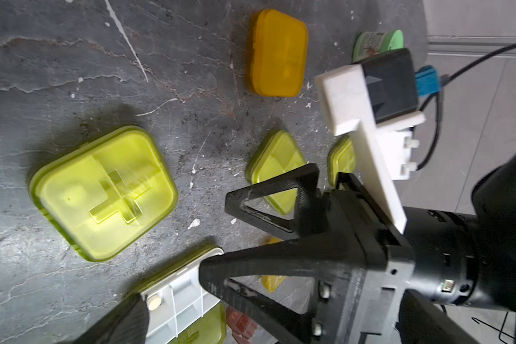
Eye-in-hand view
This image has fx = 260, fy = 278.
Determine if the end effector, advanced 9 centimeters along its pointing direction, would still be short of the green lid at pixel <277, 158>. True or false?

true

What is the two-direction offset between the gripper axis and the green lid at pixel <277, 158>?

0.6 centimeters right; 3.4 centimeters down

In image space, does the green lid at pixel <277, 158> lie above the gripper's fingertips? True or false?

true

